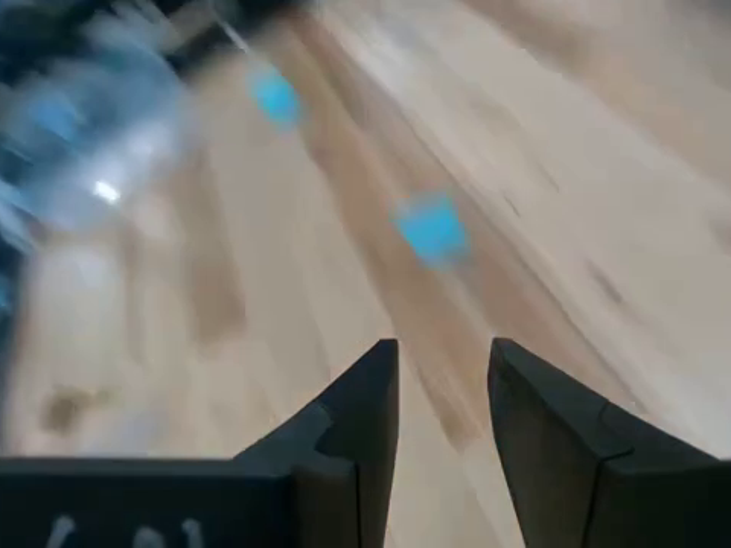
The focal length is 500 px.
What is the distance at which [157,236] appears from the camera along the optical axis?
0.448m

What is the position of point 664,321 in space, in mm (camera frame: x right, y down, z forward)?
(134, 21, 211)

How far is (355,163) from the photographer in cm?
37.1

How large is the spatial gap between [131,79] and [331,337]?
44.3 centimetres

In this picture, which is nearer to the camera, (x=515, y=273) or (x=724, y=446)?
(x=724, y=446)

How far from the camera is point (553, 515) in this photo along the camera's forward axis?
69 mm

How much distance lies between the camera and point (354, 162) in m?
0.373

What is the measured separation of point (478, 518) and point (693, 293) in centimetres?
13.8

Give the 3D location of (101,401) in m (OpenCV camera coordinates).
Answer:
(-0.190, 0.092, 0.366)

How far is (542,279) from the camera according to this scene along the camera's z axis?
25.0 centimetres

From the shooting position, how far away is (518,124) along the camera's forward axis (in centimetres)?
31.4

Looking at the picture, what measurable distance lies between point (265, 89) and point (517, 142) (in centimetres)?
29.2

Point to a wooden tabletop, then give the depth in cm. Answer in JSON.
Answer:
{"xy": [635, 215], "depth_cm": 24.4}

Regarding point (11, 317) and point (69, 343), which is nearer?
point (69, 343)

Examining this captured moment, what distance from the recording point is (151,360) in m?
0.364

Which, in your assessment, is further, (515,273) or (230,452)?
(230,452)

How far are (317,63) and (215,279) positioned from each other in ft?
0.785

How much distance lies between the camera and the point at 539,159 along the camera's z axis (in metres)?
0.292
